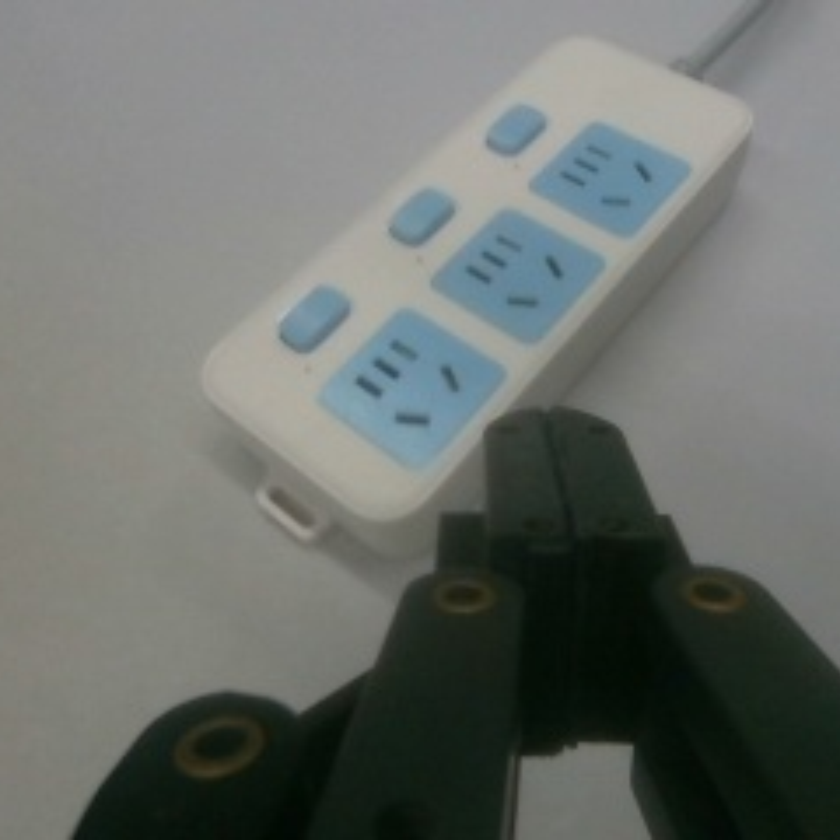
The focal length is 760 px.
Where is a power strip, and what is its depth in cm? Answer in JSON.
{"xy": [435, 327], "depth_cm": 19.0}
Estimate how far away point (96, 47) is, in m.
0.300
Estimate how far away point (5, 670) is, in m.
0.186
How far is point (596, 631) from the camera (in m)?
0.078
